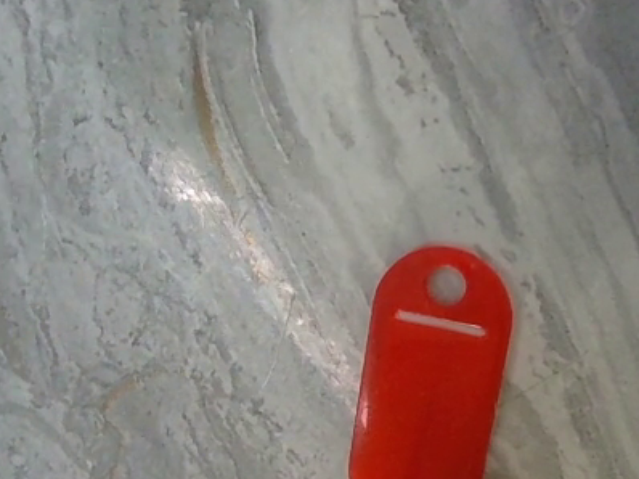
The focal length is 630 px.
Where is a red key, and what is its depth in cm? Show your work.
Location: (437, 335)
Edges: (361, 378), (495, 403)
Apparent size = √((495 - 361)² + (403 - 378)²) = 136 px
Physical size ≈ 2.2 cm
Depth = focal length × physical size / apparent size = 630 × 2.2 / 136 = 10.2 cm
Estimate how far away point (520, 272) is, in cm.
9.6
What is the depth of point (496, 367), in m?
0.097
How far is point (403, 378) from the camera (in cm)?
10.0
